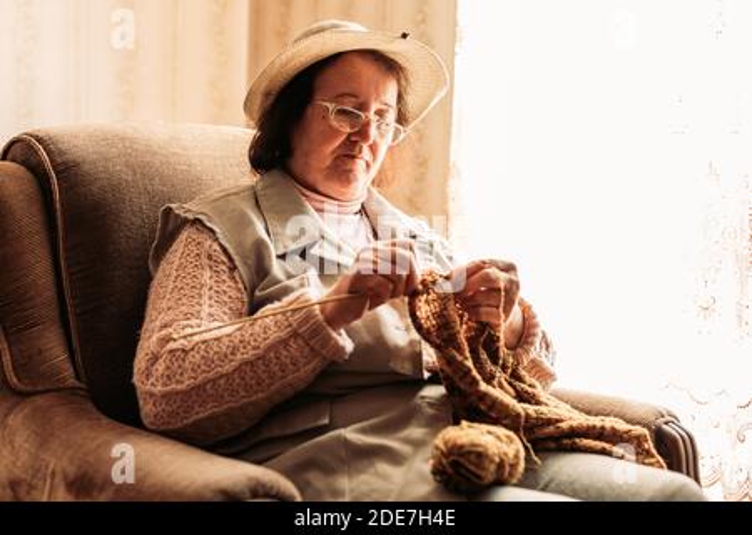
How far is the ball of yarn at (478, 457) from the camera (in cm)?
111.5
